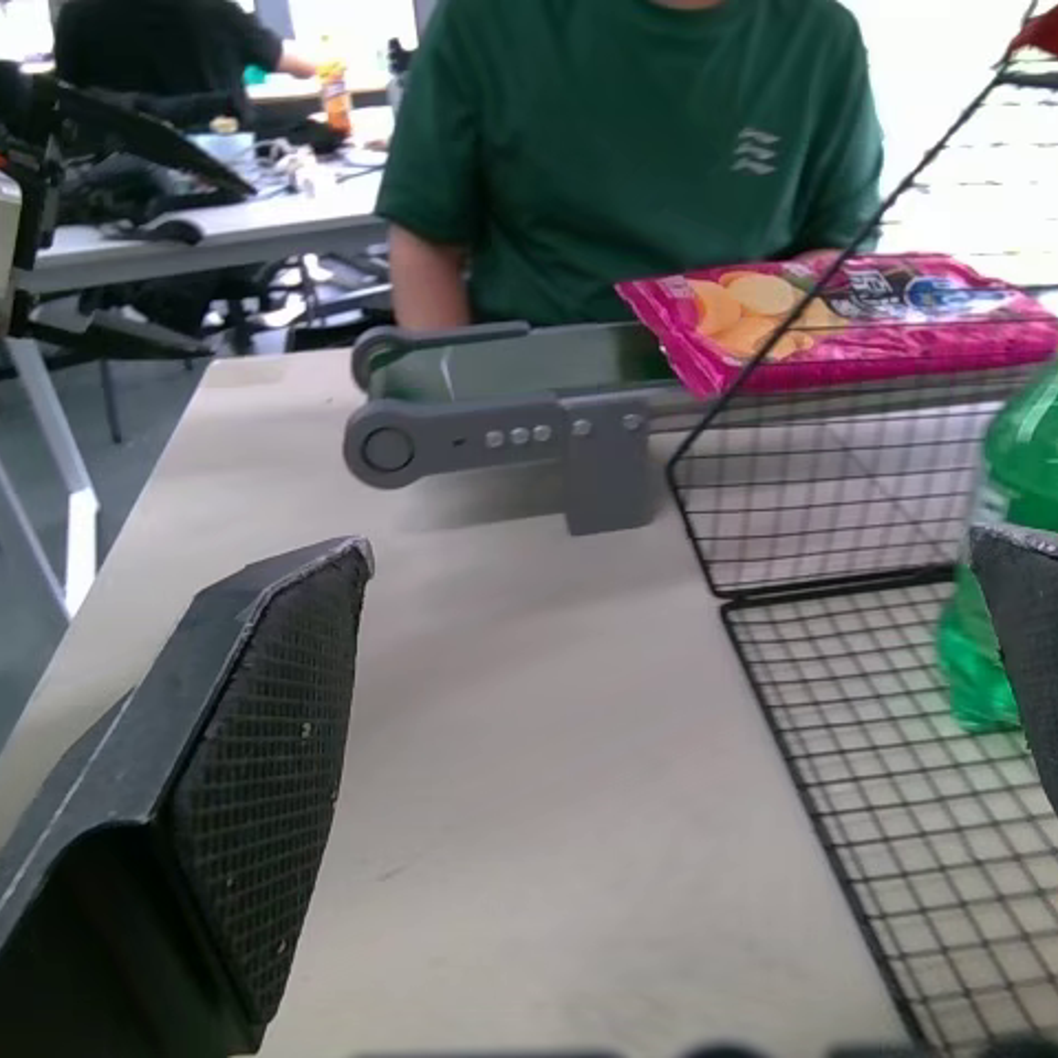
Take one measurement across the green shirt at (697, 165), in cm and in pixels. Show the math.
Physical size ≈ 52.5 cm
Opposite edges: (386, 165), (880, 165)
Size in the image = 880 − 386 = 494 px
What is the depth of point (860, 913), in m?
0.247
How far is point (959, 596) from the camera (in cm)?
30.2
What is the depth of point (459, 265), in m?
0.932
